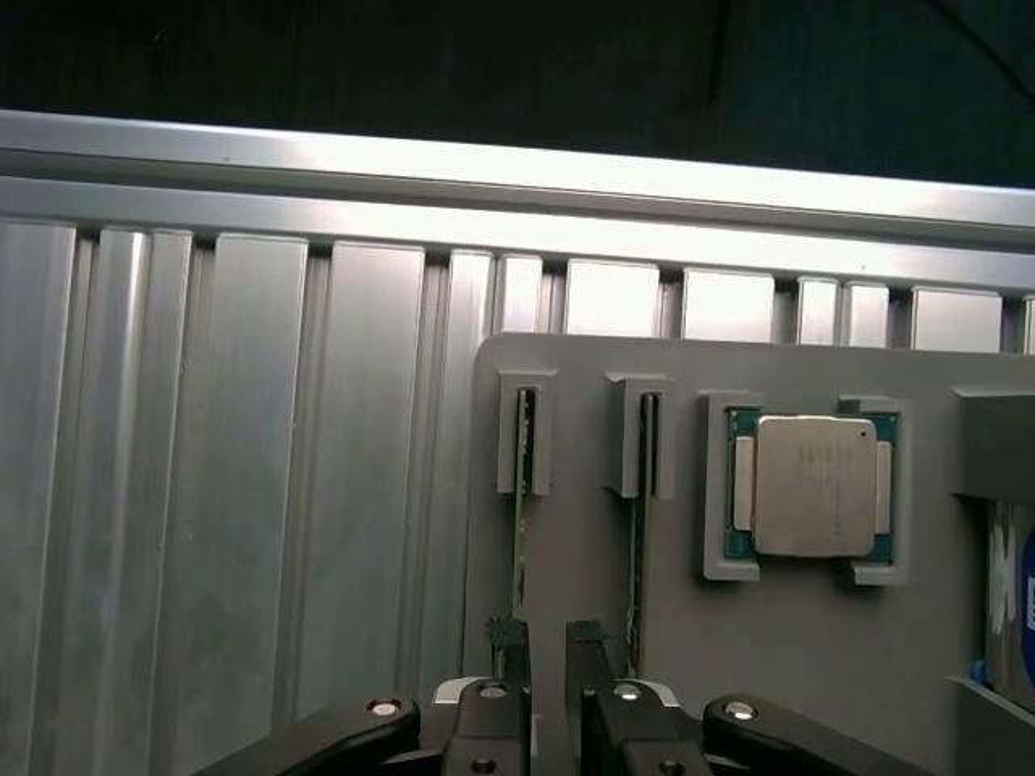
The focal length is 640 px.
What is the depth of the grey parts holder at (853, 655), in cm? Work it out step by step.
Physical size ≈ 17.0 cm
Edge pixels: (468, 551), (984, 571)
Size in pixels = √((984 - 468)² + (571 - 551)²) = 516 px
Distance from the camera = focal length × physical size / size in pixels = 640 × 17.0 / 516 = 21.1 cm
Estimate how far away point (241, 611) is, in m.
0.21
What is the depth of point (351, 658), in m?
0.21
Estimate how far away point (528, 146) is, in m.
1.07
